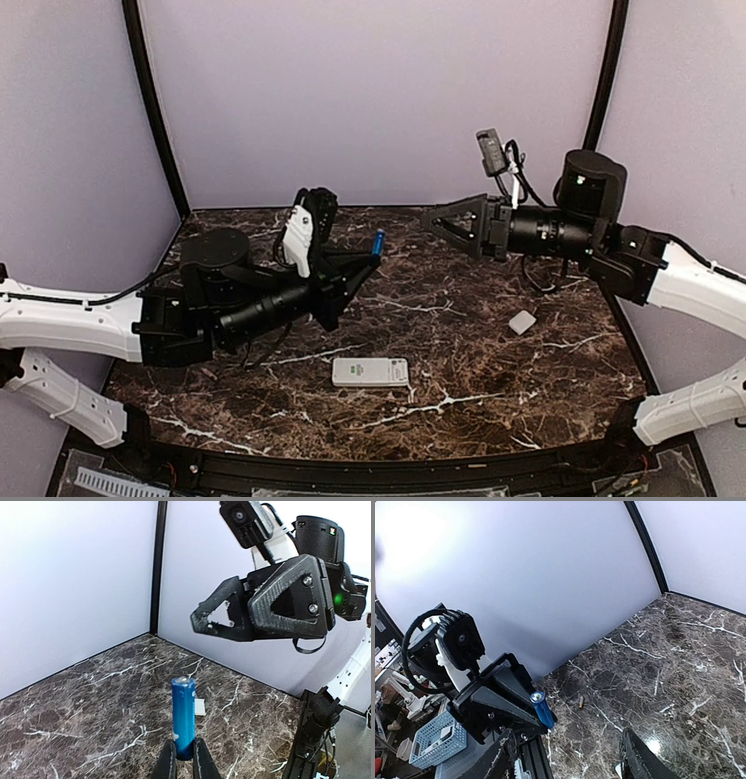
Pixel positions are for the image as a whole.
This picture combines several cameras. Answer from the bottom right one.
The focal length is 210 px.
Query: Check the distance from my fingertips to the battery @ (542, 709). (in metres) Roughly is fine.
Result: ~0.06 m
